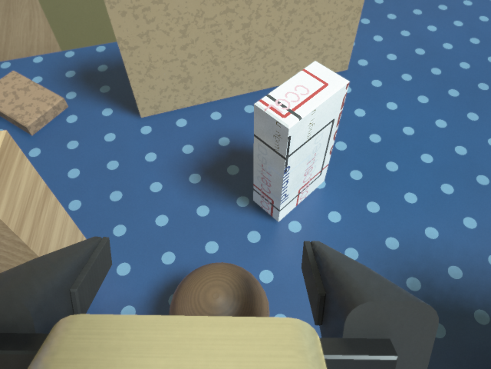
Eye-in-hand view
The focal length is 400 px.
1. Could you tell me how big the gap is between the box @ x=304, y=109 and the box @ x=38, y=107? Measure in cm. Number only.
15
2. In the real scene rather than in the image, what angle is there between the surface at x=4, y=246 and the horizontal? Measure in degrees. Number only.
90
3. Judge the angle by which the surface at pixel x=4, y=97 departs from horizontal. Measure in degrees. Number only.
0
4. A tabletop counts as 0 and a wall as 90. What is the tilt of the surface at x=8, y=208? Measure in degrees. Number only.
90
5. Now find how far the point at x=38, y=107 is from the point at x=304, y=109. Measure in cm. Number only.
19
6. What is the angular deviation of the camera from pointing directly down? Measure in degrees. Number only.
35
